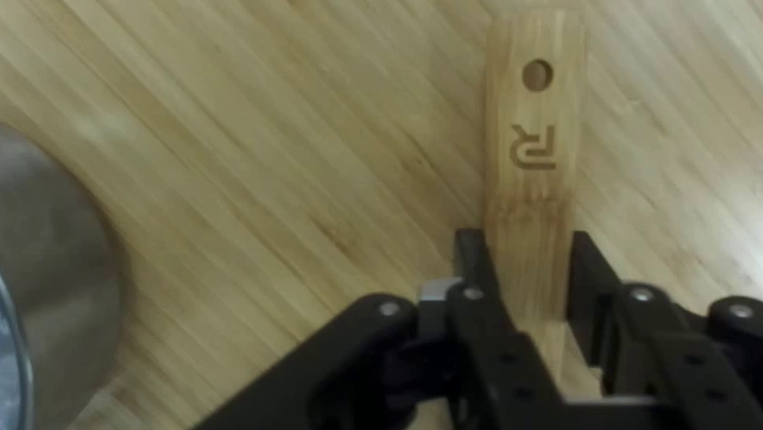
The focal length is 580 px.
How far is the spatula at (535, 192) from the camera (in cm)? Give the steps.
True size ≈ 2.3 cm
Edges: (484, 191), (574, 193)
Apparent size = √((574 - 484)² + (193 - 191)²) = 90 px
Depth = focal length · true size / apparent size = 580 · 2.3 / 90 = 14.8 cm
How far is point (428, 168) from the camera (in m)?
0.168
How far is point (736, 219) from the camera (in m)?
0.172
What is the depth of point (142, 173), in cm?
16.9
